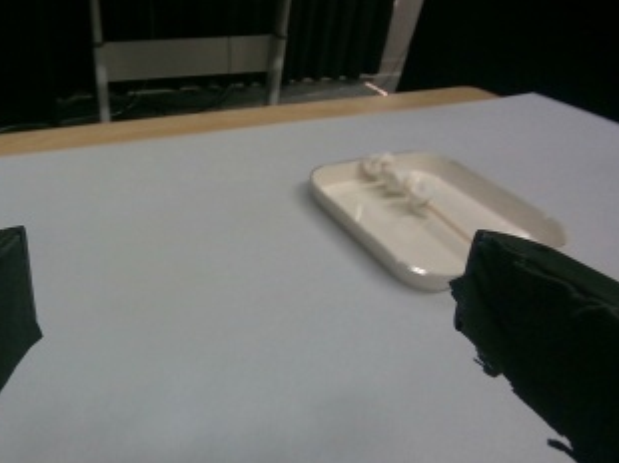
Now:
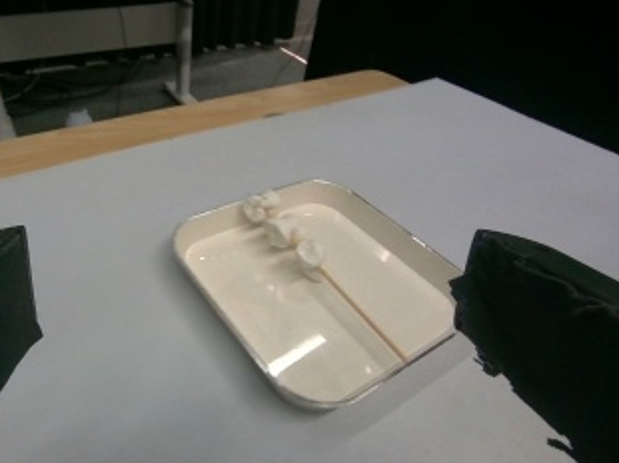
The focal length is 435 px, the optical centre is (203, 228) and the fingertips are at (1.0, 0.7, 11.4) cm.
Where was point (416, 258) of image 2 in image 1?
[507, 209]
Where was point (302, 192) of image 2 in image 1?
[409, 160]
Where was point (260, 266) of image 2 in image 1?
[377, 205]
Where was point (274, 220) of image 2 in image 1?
[390, 171]
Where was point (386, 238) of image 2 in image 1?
[481, 195]
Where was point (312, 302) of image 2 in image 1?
[420, 230]
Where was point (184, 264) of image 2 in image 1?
[322, 191]
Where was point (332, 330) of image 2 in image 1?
[438, 249]
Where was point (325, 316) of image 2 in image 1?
[431, 240]
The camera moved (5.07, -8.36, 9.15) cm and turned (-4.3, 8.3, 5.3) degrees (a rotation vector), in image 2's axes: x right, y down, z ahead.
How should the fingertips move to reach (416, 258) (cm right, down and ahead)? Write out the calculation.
In image 1: (507, 209)
Lens distortion: small
With the camera's turn undone = (507, 209) rotated by (4.3, -8.3, -5.3) degrees = (419, 156)
Parallax in y = 156 − 258 = -102 px
Pixels from centre = 156 − 228 = -72 px
Depth = (focal length × move down − pixels from centre × move ahead) / parallax = (435 × (-8.36) − (-72) × 9.15) / (-102) = (-3636.6 − (-658.8)) / (-102) = -2977.8 / (-102) = 29.2 cm
Right of the camera = (x − centre x) × depth / focal length = (416 − 203) × 29.2 / 435 = 14.3 cm
Down from the camera = (y − centre y) × depth / focal length = (258 − 228) × 29.2 / 435 = 2.0 cm
From the fingertips = (right, down, depth) − fingertips = (14.3, 2.0, 29.2) − (1.0, 0.7, 11.4) = (13.3, 1.3, 17.8) cm
Between the fingers? no
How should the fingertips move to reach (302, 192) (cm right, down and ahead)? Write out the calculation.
In image 1: (409, 160)
Lens distortion: small
With the camera's turn undone = (409, 160) rotated by (4.3, -8.3, -5.3) degrees = (331, 115)
Parallax in y = 115 − 192 = -77 px
Pixels from centre = 115 − 228 = -113 px
Depth = (focal length × move down − pixels from centre × move ahead) / parallax = (435 × (-8.36) − (-113) × 9.15) / (-77) = (-3636.6 − (-1033.95)) / (-77) = -2602.65 / (-77) = 33.8 cm
Right of the camera = (x − centre x) × depth / focal length = (302 − 203) × 33.8 / 435 = 7.7 cm
Down from the camera = (y − centre y) × depth / focal length = (192 − 228) × 33.8 / 435 = -2.8 cm
From the fingertips = (right, down, depth) − fingertips = (7.7, -2.8, 33.8) − (1.0, 0.7, 11.4) = (6.7, -3.5, 22.4) cm
Between the fingers? no
